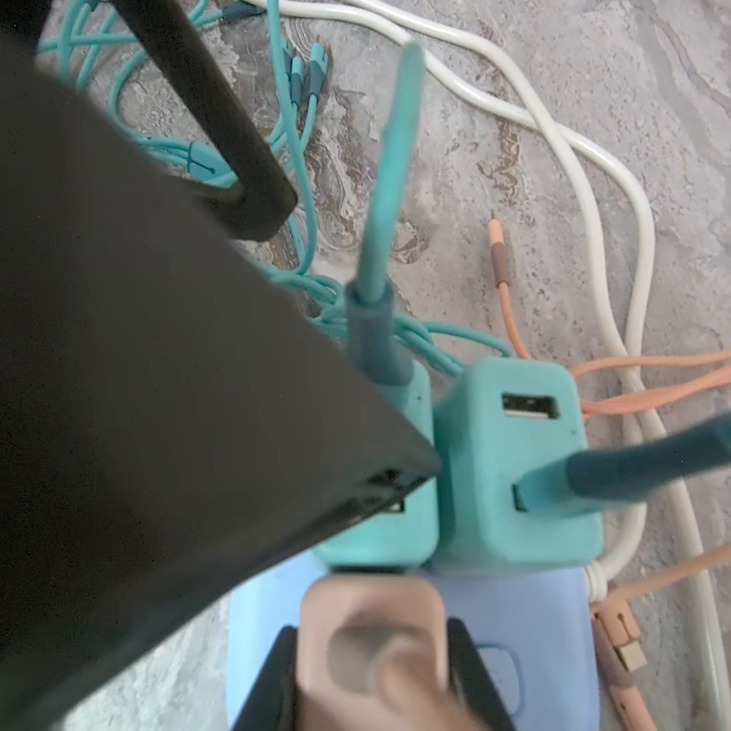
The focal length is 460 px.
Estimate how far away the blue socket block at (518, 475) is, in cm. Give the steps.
True size: about 4.0 cm
Edge pixels: (516, 572), (521, 360)
Apparent size = sqrt((521 - 516)^2 + (572 - 360)^2) = 212 px
Distance = focal length * true size / apparent size = 460 * 4.0 / 212 = 8.7 cm
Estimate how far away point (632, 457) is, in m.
0.064
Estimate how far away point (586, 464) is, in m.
0.070
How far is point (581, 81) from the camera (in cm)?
24.5
